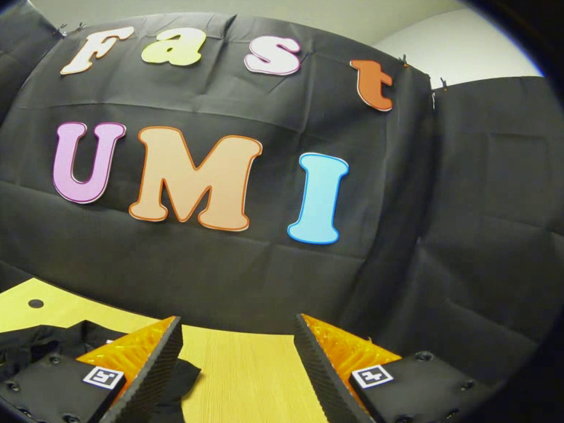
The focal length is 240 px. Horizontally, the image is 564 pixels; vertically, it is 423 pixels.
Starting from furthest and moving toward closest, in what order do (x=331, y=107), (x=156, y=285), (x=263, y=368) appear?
(x=331, y=107) → (x=156, y=285) → (x=263, y=368)

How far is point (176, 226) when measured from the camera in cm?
60.3

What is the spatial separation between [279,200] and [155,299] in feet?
1.623

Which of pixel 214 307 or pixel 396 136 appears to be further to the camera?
pixel 396 136

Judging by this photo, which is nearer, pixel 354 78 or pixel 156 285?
pixel 156 285

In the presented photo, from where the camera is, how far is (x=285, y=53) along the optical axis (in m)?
0.690

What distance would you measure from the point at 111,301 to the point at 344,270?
2.493ft

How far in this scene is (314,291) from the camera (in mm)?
723

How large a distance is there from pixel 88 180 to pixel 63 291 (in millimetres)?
413

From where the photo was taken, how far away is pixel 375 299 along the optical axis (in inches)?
31.99

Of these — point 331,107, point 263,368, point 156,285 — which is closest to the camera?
point 263,368

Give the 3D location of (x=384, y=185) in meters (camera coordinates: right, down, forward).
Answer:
(0.361, -0.107, 0.780)

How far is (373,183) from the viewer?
780 mm

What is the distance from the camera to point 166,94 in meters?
0.581

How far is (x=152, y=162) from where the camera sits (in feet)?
1.892

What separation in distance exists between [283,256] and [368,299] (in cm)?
40.7

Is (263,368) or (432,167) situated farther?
(432,167)

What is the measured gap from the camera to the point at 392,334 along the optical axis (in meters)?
0.790

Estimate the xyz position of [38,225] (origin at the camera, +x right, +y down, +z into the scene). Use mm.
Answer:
(-761, 26, 461)

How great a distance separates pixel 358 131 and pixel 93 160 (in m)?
0.853

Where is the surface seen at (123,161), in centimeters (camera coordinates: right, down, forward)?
(-43.6, -17.4, 55.6)

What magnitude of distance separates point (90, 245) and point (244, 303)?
0.514 metres

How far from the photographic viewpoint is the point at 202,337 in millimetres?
534
